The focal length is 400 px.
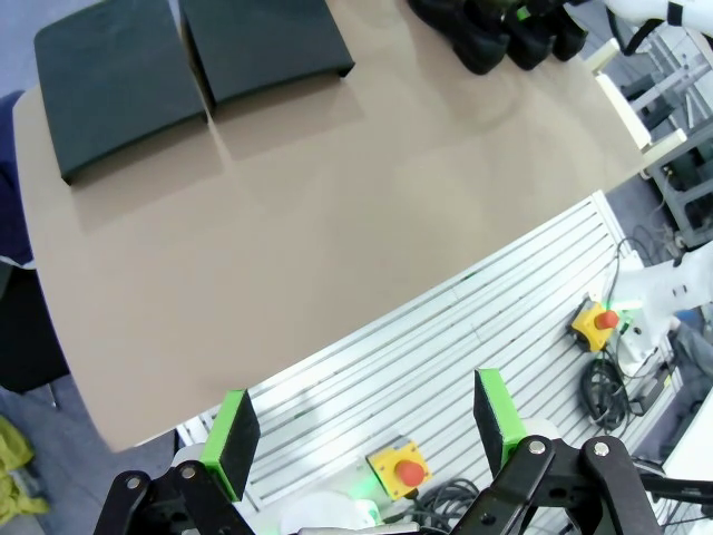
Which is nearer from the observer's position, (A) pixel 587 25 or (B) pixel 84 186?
(B) pixel 84 186

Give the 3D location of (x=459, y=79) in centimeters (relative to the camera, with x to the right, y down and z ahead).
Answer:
(18.6, -36.0, 67.4)

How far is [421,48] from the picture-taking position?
66.9 centimetres

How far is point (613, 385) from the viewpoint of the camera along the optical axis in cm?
75.0

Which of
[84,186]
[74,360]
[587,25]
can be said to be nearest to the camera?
[74,360]

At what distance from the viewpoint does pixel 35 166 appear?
454 mm

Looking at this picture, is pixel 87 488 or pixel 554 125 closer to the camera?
pixel 554 125

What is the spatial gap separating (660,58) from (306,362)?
4.054 meters

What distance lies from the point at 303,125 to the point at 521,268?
1.655 ft

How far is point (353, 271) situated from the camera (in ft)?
1.783

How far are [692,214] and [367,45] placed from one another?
2.470 m

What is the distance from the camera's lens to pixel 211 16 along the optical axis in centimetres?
47.3

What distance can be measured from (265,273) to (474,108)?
46.5 centimetres

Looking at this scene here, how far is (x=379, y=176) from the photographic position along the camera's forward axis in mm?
585

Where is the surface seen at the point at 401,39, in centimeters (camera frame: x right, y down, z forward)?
(7.9, -43.7, 66.4)

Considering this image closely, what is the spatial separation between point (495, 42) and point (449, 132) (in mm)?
200

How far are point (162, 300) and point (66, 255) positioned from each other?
0.160 m

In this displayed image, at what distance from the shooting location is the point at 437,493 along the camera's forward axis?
62.3cm

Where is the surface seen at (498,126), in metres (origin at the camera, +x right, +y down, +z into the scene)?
(0.252, -0.268, 0.670)

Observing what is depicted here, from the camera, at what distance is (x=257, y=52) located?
499 millimetres

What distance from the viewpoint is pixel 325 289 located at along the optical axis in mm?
529

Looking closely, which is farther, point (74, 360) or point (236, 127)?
point (236, 127)

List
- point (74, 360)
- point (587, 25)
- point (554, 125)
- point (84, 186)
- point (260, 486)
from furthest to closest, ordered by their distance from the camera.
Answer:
point (587, 25)
point (554, 125)
point (260, 486)
point (84, 186)
point (74, 360)
